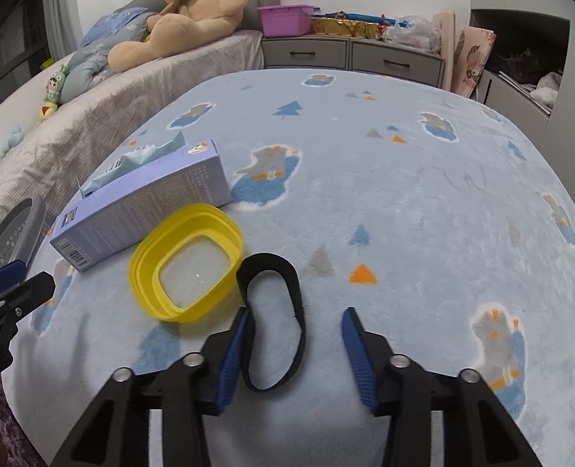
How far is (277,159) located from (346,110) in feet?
0.459

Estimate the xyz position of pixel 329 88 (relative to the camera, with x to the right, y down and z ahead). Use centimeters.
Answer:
(6.4, -23.5, 34.6)

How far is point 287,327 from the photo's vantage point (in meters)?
0.121

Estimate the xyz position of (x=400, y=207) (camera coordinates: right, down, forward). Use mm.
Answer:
(83, -21, 169)

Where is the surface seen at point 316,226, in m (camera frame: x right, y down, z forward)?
(0.019, -0.004, 0.162)

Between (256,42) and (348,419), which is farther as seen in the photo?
(256,42)

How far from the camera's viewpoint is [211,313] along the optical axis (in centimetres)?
12.8

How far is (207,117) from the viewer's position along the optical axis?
0.997 feet

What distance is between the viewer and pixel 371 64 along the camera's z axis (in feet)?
3.158

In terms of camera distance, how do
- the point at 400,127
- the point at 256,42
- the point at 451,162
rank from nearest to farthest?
1. the point at 451,162
2. the point at 400,127
3. the point at 256,42

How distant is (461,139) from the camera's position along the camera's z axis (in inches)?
9.52

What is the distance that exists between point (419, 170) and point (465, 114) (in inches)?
10.03

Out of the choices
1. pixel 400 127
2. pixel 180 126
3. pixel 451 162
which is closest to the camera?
pixel 451 162

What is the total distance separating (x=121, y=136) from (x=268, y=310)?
674mm

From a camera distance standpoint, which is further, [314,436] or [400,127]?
[400,127]

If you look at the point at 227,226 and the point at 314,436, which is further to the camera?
the point at 227,226

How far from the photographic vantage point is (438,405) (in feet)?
0.182

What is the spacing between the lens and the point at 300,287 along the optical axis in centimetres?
13.5

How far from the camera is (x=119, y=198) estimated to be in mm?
137

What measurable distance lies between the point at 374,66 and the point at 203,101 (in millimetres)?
1029

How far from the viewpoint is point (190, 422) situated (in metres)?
0.047

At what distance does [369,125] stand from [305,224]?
171 mm

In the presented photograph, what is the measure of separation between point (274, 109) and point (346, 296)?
10.37 inches
